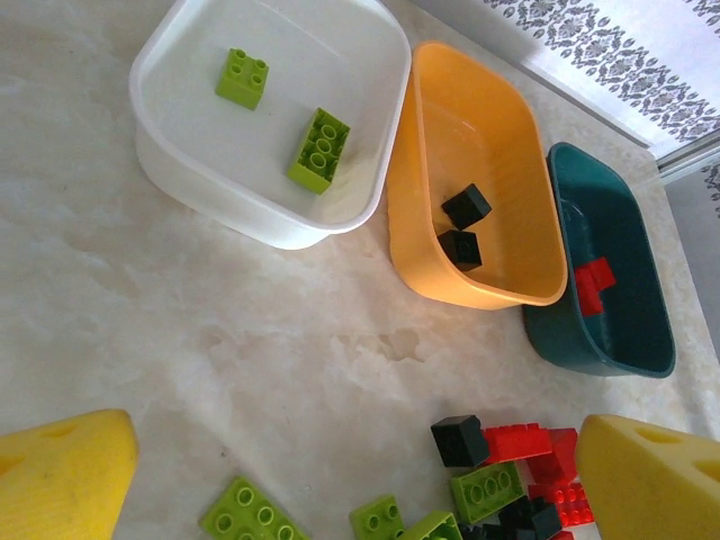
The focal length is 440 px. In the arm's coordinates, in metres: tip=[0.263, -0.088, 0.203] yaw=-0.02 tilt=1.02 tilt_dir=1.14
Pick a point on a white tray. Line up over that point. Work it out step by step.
White tray: pixel (216, 154)
Where the gripper would land: (164, 460)
Gap right in the picture ≈ -0.002 m
Gap up in the picture ≈ 0.202 m
Picture right, in the arm's axes = (cos(yaw), sin(yaw)) = (cos(-0.02), sin(-0.02)) = (1.000, -0.020)
Picture up, in the arm's axes = (-sin(yaw), cos(yaw)) = (0.020, 1.000)
Move = gap right × picture right + gap up × picture up = -0.002 × (1.000, -0.020) + 0.202 × (0.020, 1.000) = (0.002, 0.202) m
Target = tip + move = (0.263, -0.088) + (0.002, 0.202) = (0.265, 0.114) m
Distance to move = √(0.002² + 0.202²) = 0.202 m
Lined up before the move (within 0.02 m)? 0.202 ≥ 0.02, so no
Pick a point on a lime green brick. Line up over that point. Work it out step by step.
Lime green brick: pixel (484, 492)
Where the gripper would land: (164, 460)
Gap right in the picture ≈ 0.228 m
Gap up in the picture ≈ -0.017 m
Picture right, in the arm's axes = (cos(yaw), sin(yaw)) = (cos(-0.02), sin(-0.02)) = (1.000, -0.020)
Picture up, in the arm's axes = (-sin(yaw), cos(yaw)) = (0.020, 1.000)
Move = gap right × picture right + gap up × picture up = 0.228 × (1.000, -0.020) + (-0.017) × (0.020, 1.000) = (0.228, -0.022) m
Target = tip + move = (0.263, -0.088) + (0.228, -0.022) = (0.491, -0.110) m
Distance to move = √(0.228² + (-0.022)²) = 0.229 m
Lined up before the move (within 0.02 m)? 0.229 ≥ 0.02, so no
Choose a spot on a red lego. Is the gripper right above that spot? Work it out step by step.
Red lego: pixel (519, 441)
Where the gripper would land: (164, 460)
Gap right in the picture ≈ 0.250 m
Gap up in the picture ≈ 0.019 m
Picture right, in the arm's axes = (cos(yaw), sin(yaw)) = (cos(-0.02), sin(-0.02)) = (1.000, -0.020)
Picture up, in the arm's axes = (-sin(yaw), cos(yaw)) = (0.020, 1.000)
Move = gap right × picture right + gap up × picture up = 0.250 × (1.000, -0.020) + 0.019 × (0.020, 1.000) = (0.250, 0.014) m
Target = tip + move = (0.263, -0.088) + (0.250, 0.014) = (0.513, -0.074) m
Distance to move = √(0.250² + 0.014²) = 0.250 m
Lined up (within 0.02 m)? 0.250 ≥ 0.02, so no
